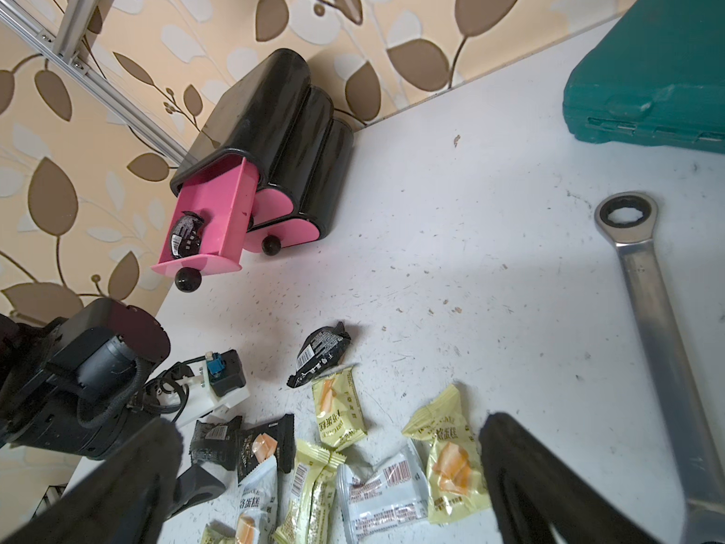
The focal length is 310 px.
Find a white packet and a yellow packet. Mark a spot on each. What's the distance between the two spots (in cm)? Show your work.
White packet: pixel (256, 523), depth ≈ 27.8 cm
Yellow packet: pixel (457, 486), depth ≈ 20.7 cm
Gap in the image plane ≈ 16.8 cm
Depth gap = 27.8 - 20.7 = 7.1 cm
Straight-line distance = sqrt(gap in the image plane^2 + depth gap^2) = sqrt(16.8^2 + 7.1^2) = 18.2 cm
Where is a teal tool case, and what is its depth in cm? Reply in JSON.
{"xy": [668, 81], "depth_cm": 21.8}
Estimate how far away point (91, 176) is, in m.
0.71
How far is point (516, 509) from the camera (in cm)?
8.1
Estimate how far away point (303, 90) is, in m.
0.46
